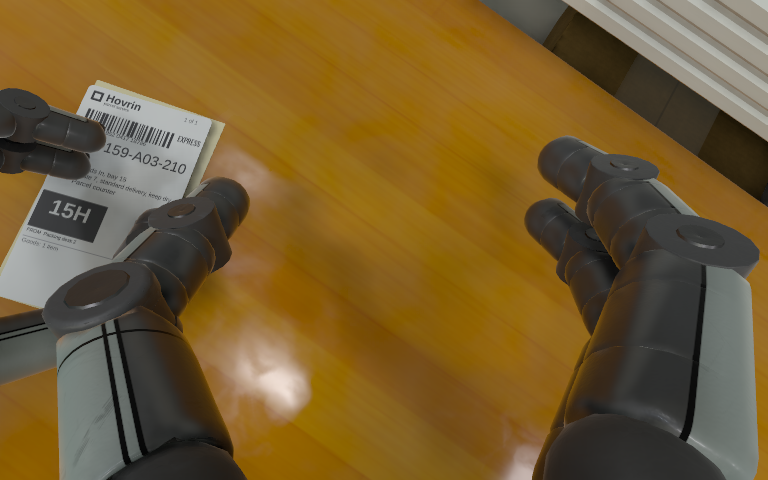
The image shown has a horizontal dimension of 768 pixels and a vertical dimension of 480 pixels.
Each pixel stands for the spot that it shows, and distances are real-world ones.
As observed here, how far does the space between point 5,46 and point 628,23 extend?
1.163 ft

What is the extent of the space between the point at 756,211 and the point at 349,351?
29.7cm

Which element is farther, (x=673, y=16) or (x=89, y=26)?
(x=89, y=26)

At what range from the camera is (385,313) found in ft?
0.695

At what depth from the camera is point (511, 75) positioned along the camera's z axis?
24.5 centimetres

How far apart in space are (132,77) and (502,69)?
0.239 meters

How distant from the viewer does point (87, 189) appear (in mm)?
204

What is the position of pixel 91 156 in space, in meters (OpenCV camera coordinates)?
(-0.171, -0.049, 0.207)

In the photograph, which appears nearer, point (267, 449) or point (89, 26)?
point (267, 449)

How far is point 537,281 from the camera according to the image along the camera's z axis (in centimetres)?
22.5

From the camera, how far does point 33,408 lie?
0.186m

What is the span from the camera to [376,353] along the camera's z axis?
0.682 ft

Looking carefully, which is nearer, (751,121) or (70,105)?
(751,121)

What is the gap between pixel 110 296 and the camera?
0.242 ft

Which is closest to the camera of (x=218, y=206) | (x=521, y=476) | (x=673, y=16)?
(x=218, y=206)

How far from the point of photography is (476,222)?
0.226 m

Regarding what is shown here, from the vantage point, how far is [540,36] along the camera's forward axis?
589mm

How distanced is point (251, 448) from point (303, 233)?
0.122 m

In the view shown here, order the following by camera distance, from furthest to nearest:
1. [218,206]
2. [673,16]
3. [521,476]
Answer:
1. [521,476]
2. [673,16]
3. [218,206]

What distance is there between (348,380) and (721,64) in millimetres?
252

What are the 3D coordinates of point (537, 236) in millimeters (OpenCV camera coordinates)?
(54, -1, 125)

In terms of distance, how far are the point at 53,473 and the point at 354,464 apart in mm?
155

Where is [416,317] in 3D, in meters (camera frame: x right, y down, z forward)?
(0.020, 0.047, 0.213)
